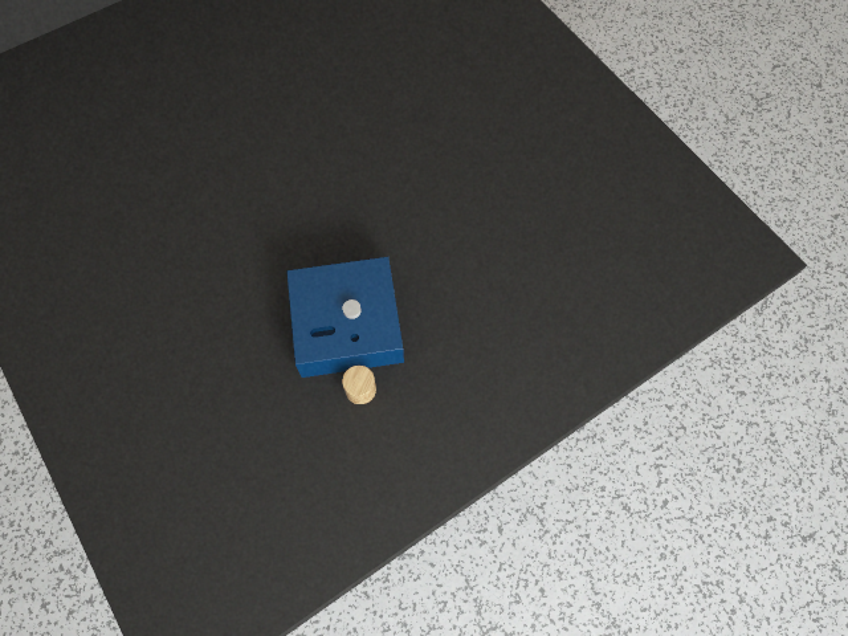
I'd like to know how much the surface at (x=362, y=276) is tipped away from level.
about 0 deg
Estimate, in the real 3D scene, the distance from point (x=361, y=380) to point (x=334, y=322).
about 7.1 cm
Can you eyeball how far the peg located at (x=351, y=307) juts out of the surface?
about 0.7 cm
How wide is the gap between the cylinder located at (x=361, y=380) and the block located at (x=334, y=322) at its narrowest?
about 0.7 cm
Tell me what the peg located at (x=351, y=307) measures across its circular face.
about 2.0 cm
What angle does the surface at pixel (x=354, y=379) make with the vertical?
about 90 deg
